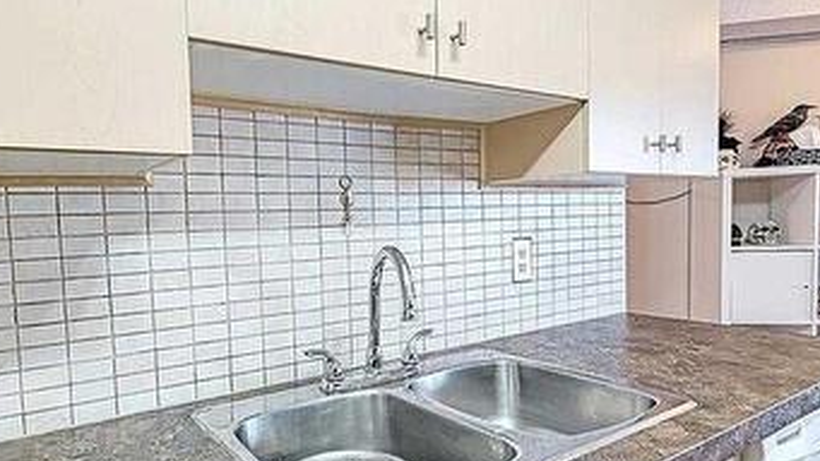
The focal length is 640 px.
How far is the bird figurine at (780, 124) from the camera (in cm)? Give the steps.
Endpoints: (758, 144), (813, 104)
Actual size ≈ 31.0 cm
Size in the image = √((813 - 758)² + (144 - 104)²) = 68 px
Distance = focal length · actual size / size in the image = 640 · 31.0 / 68 = 291.8 cm
